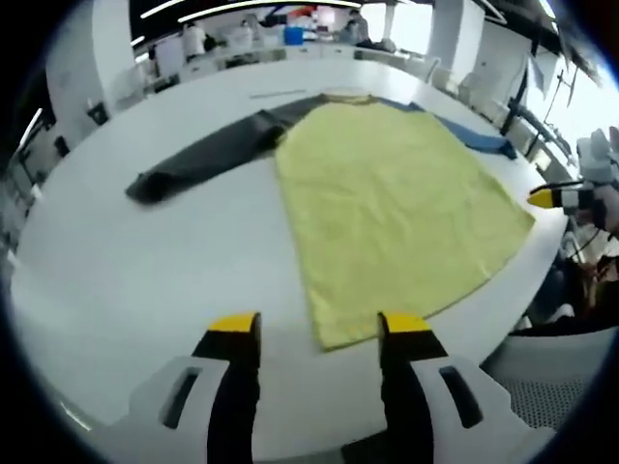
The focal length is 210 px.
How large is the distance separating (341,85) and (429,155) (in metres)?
0.35

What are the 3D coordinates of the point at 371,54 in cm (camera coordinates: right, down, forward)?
(85.4, -268.0, 226.7)

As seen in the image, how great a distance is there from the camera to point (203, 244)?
167 millimetres

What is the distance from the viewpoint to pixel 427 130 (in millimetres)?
306

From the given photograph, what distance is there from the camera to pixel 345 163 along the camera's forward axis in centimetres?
23.5

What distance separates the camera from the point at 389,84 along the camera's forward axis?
1.707ft

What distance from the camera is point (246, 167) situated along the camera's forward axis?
0.754 ft

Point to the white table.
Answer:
(126, 281)

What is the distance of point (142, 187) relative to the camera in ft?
0.59

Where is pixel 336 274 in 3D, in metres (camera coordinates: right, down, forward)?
(0.015, 0.036, 0.156)

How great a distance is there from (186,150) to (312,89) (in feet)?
1.09

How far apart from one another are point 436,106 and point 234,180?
1.855 ft

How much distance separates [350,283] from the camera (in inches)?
5.97

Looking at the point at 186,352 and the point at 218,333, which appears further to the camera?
the point at 186,352

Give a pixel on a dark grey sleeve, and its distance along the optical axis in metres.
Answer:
[203, 157], 0.239 metres

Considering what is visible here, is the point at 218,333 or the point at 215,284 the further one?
the point at 215,284

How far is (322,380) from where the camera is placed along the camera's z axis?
109 millimetres

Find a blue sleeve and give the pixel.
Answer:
(488, 143)

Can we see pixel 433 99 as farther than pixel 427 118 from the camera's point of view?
Yes

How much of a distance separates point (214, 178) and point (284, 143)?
0.10m
